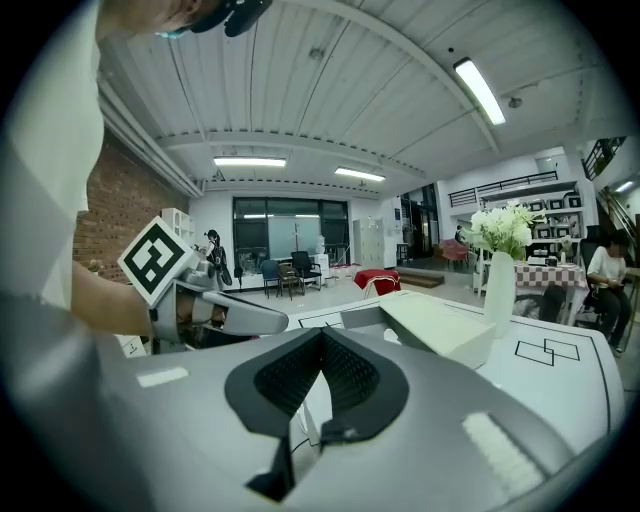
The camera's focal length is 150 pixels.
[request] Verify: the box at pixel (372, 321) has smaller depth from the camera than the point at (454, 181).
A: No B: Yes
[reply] B
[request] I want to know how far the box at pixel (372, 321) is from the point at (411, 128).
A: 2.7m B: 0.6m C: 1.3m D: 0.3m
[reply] A
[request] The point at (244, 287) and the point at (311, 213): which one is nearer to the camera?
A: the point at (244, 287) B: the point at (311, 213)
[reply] A
